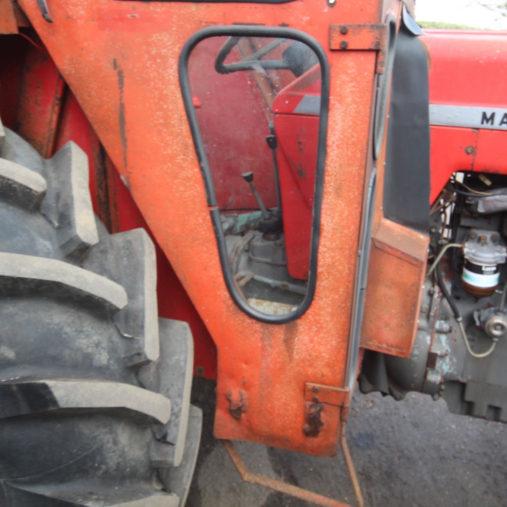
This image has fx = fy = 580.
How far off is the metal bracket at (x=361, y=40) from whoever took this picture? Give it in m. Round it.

Roughly 1.01 metres.

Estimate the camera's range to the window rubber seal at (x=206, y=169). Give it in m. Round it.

Roughly 1.14 metres.

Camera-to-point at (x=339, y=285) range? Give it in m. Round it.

Roughly 1.16 metres.

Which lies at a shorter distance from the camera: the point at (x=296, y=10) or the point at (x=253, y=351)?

The point at (x=296, y=10).

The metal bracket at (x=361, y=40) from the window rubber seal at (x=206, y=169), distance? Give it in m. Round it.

Roughly 0.38 metres.

